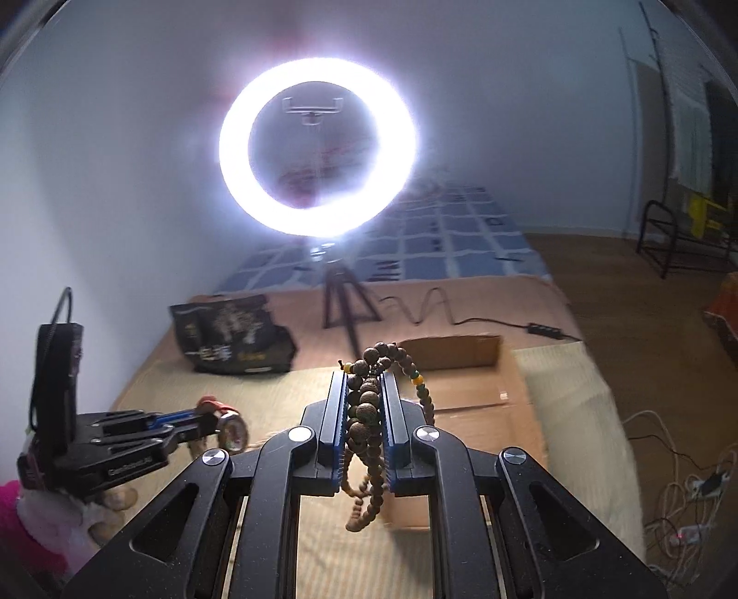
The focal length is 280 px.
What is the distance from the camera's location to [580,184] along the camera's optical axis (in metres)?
1.230

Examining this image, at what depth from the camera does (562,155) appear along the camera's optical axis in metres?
1.169

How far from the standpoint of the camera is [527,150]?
1.225m

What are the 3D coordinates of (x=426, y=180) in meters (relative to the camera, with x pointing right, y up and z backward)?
(0.256, 0.506, -1.045)

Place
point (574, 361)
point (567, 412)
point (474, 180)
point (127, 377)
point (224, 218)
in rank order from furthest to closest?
point (474, 180) → point (224, 218) → point (127, 377) → point (574, 361) → point (567, 412)

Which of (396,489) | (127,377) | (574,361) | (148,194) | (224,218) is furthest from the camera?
(224,218)

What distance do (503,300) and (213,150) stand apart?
3.311 ft

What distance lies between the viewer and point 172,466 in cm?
32.3

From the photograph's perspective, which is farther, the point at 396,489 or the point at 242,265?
the point at 242,265

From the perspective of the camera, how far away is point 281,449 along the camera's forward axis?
70 millimetres

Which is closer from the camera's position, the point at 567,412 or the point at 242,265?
the point at 567,412

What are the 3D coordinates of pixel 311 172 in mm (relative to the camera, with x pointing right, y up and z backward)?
(-71, 182, -350)

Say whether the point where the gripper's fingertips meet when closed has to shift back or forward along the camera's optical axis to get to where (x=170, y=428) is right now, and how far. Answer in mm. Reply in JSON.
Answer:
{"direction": "forward", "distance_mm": 24}

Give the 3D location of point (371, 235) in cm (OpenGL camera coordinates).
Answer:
(2.7, 24.5, -96.1)

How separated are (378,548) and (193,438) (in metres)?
0.225

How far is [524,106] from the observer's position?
1074mm

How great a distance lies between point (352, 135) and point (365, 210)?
4.25 inches

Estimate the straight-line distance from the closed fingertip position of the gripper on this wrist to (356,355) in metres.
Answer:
0.352

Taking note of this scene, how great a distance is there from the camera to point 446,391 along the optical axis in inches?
14.85

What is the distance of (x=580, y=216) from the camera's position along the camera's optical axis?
1.343 meters

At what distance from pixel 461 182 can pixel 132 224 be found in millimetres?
1551

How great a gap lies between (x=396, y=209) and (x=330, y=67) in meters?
0.916

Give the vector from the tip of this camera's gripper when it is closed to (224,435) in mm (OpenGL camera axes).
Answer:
(-100, -55, -41)

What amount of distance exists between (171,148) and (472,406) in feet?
3.206

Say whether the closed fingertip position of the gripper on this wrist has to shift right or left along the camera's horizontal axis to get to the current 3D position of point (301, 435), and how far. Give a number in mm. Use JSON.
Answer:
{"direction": "left", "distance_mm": 19}

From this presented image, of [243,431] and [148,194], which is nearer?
[243,431]

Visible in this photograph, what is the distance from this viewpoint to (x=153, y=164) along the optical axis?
0.553 meters
